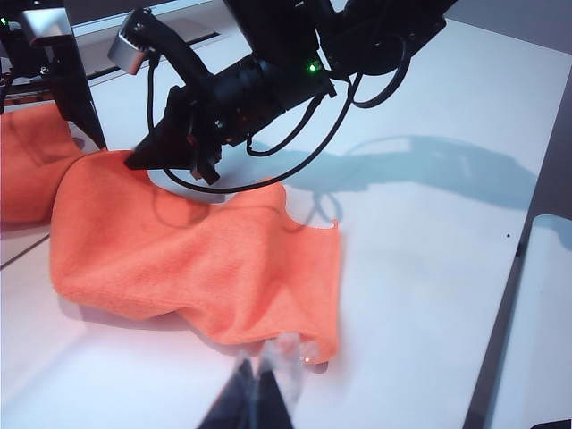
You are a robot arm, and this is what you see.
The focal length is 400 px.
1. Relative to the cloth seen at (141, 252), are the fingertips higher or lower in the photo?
lower
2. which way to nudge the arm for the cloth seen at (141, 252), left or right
left
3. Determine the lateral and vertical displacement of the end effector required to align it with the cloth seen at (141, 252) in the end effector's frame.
left: 0.102 m; down: 0.087 m
